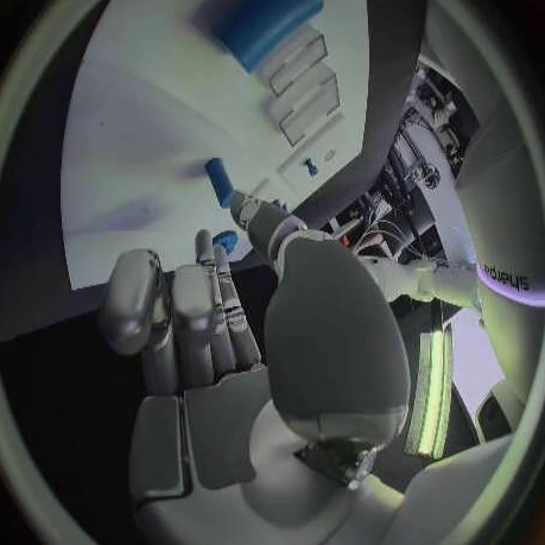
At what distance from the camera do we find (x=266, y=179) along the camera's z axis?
0.214 meters

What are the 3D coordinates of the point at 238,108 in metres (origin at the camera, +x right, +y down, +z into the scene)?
(-0.028, -0.111, 0.106)

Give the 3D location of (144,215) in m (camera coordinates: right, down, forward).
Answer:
(-0.131, -0.048, 0.127)

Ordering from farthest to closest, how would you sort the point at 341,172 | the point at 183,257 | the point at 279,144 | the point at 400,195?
the point at 400,195, the point at 341,172, the point at 183,257, the point at 279,144

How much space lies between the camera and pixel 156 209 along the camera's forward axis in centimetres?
13.4

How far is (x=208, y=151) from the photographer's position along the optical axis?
0.410 feet

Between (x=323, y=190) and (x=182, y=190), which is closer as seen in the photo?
(x=182, y=190)

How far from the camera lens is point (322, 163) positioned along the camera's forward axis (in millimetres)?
246

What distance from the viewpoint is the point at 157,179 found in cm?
11.1

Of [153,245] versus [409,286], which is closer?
[153,245]

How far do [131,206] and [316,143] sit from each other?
227mm

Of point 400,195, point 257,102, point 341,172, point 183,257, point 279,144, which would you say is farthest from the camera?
point 400,195

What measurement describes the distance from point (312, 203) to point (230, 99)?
35.2cm

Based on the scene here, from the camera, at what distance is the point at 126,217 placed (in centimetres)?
11.1

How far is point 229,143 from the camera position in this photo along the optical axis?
5.18 inches

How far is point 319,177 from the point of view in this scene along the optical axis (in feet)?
0.949

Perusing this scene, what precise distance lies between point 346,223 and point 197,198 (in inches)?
69.33

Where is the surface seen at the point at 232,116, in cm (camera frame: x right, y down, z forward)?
(-3.4, -10.8, 11.0)

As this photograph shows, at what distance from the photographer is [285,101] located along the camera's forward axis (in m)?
0.110

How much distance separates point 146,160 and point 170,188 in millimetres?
38

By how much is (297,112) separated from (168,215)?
0.161 metres

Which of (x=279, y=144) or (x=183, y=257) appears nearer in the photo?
(x=279, y=144)

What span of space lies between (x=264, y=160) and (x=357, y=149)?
0.759ft
